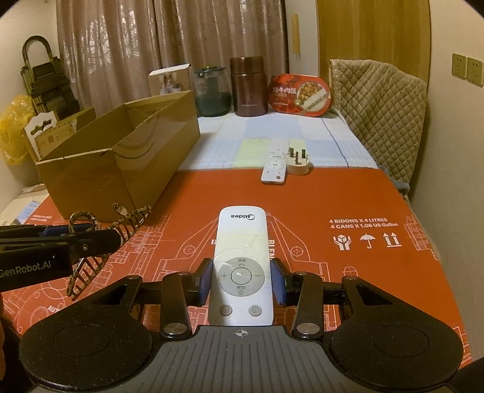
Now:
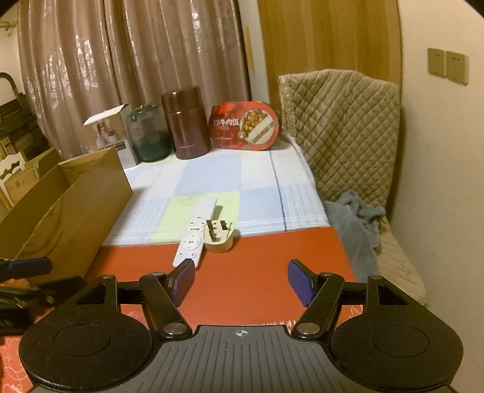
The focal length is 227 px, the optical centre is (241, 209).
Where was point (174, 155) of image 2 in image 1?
[233, 113]
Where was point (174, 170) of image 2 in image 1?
[237, 123]
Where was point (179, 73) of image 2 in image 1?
[222, 51]
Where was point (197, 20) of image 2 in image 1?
[244, 3]
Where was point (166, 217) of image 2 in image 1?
[242, 151]
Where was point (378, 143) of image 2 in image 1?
[407, 128]
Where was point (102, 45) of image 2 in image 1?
[147, 17]
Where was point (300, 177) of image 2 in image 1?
[350, 137]
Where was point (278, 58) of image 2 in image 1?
[329, 44]
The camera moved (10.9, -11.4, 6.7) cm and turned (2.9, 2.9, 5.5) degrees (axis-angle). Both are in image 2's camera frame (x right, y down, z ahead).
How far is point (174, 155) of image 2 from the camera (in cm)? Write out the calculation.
Match in image 1: (233, 113)
Lens distortion: too large to triangulate
Depth by eye ≈ 65.1 cm
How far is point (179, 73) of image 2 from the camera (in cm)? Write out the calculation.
Match in image 1: (222, 51)
Lens distortion: too large to triangulate
Depth by eye ≈ 123.8 cm
